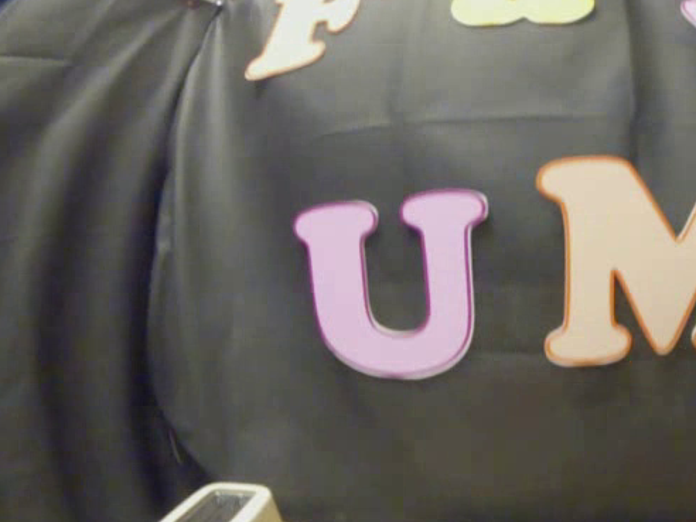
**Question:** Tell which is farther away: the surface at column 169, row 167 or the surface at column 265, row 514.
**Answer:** the surface at column 169, row 167

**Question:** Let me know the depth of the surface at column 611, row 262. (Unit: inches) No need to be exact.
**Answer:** about 22 inches

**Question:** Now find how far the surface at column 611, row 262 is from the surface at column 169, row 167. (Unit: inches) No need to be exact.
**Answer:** about 32 inches

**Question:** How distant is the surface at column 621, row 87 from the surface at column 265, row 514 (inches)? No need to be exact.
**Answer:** about 33 inches

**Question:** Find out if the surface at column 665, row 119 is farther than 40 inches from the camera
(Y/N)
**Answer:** N

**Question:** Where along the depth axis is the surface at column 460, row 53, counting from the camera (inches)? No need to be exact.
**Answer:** about 27 inches

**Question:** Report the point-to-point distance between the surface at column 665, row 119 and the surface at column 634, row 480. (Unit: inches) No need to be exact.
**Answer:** about 25 inches

